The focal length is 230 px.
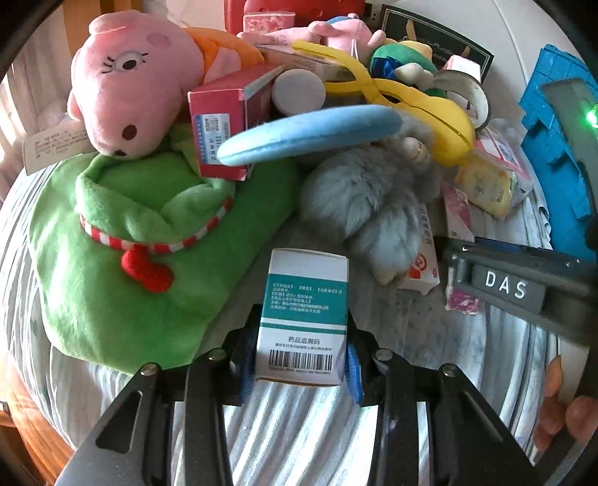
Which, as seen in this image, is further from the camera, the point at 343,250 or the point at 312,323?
the point at 343,250

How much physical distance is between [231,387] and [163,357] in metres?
0.054

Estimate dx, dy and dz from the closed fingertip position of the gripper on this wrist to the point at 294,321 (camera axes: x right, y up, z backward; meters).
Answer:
(-0.001, 0.007, 0.039)

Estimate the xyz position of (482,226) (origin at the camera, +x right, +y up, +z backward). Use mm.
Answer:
(165, 23, -157)

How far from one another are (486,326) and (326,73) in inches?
9.54

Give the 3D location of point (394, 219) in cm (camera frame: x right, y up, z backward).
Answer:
(5.5, 1.9, -12.3)

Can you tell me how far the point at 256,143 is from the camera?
6.4 cm

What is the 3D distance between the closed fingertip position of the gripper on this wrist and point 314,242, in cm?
4.5

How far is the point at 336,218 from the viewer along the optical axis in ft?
0.394

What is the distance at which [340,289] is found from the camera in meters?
0.098

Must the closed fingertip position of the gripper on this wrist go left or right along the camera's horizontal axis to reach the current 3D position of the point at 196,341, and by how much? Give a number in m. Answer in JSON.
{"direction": "left", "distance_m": 0.053}

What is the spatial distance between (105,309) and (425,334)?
170 millimetres

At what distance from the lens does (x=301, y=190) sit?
13.2 centimetres

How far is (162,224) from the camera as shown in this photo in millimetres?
89

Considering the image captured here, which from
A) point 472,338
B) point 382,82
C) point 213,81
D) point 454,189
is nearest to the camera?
point 213,81

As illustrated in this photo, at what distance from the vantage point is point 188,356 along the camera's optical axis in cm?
10.3

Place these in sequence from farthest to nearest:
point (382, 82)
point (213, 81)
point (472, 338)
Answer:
1. point (382, 82)
2. point (472, 338)
3. point (213, 81)

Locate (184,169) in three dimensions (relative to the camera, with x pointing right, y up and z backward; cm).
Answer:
(-6.2, 4.5, -11.0)

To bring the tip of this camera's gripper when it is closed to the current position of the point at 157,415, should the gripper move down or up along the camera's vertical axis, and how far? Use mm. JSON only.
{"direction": "down", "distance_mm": 17}

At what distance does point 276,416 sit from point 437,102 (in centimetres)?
22.9

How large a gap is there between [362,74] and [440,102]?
7.2cm

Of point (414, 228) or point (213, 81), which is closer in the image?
point (213, 81)

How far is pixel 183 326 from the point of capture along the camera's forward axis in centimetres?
10.2

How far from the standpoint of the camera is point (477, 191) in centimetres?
17.9

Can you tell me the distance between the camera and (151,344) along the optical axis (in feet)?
0.295

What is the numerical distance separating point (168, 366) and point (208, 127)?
0.385 ft

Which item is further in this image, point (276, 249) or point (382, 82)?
point (382, 82)
